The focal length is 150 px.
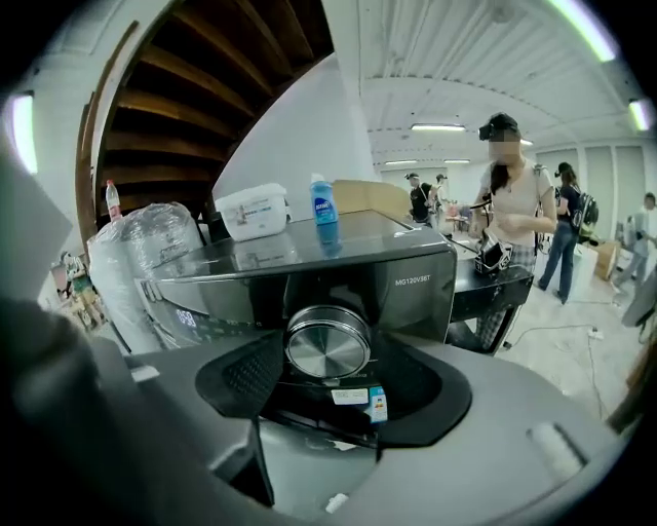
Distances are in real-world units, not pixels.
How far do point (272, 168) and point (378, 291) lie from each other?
175.9 centimetres

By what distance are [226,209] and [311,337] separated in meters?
0.345

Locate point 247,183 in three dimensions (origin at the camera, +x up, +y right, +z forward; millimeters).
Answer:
(839, -916, 1520)

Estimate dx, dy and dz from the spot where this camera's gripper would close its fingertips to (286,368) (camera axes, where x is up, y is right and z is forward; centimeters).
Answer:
(-5.8, -3.6, 2.7)

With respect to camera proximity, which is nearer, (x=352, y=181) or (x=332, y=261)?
(x=332, y=261)

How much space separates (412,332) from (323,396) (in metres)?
0.122

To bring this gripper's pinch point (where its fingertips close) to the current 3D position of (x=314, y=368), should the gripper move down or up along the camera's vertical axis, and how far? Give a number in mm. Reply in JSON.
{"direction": "down", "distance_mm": 34}

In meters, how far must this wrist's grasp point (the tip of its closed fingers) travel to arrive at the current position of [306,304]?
0.022

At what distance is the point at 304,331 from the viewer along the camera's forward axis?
0.316 ft

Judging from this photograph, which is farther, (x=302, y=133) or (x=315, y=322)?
(x=302, y=133)

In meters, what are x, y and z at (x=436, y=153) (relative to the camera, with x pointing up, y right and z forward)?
(2.902, 2.980, 3.289)

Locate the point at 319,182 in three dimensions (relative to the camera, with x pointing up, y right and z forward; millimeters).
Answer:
(166, -21, 319)

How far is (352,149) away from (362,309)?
1.667 meters

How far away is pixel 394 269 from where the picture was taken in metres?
0.097

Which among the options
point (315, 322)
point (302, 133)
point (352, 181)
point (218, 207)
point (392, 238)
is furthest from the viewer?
point (302, 133)

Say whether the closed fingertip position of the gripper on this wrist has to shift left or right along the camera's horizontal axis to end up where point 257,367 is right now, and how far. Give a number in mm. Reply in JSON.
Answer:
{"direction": "left", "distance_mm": 29}

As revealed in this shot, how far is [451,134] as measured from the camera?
106.97 inches

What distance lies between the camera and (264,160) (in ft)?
4.615

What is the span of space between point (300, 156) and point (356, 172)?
587mm

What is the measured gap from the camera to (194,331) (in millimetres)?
145

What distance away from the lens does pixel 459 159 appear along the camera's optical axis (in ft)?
10.165

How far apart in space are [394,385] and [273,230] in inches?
13.06

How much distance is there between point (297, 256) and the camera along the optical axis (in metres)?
0.104

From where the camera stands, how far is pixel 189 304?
134 mm

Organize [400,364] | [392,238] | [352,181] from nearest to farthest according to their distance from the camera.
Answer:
[400,364], [392,238], [352,181]

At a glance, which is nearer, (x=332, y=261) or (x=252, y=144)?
(x=332, y=261)

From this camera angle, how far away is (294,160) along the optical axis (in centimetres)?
138.7
